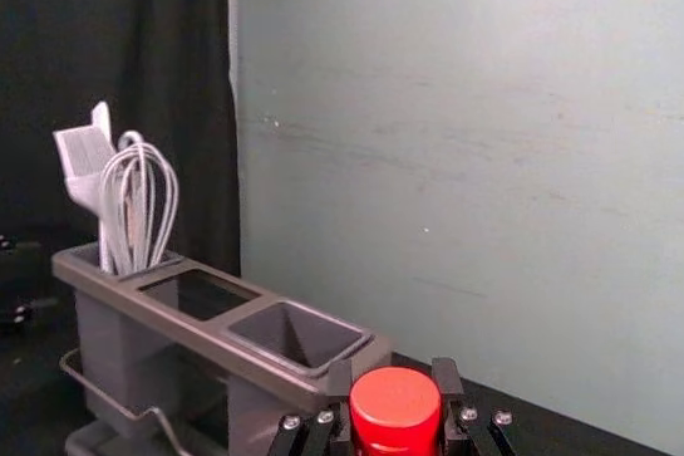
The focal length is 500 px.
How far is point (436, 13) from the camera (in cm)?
74.3
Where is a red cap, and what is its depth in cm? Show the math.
Position in the image: (393, 398)
Endpoints: (353, 422), (438, 422)
Span in pixels = 438 - 353 = 85 px
Real span ~ 2.4 cm
Distance = focal length * real span / span in pixels = 500 * 2.4 / 85 = 14.1 cm
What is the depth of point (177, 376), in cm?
35.5
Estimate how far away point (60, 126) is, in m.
0.814
